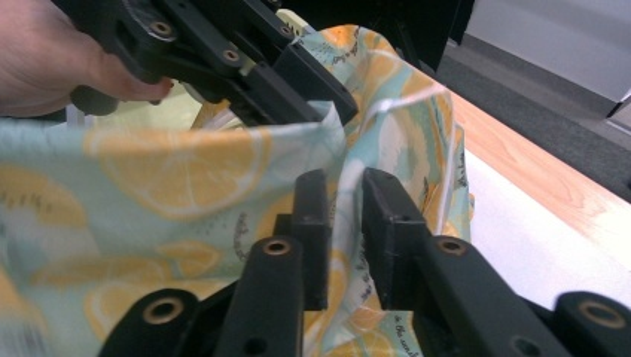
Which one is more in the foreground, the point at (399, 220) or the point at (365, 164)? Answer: The nearer one is the point at (399, 220).
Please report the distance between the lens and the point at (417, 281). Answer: It's 2.9 inches away.
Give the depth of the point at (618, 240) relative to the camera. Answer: The depth is 12.8 inches.
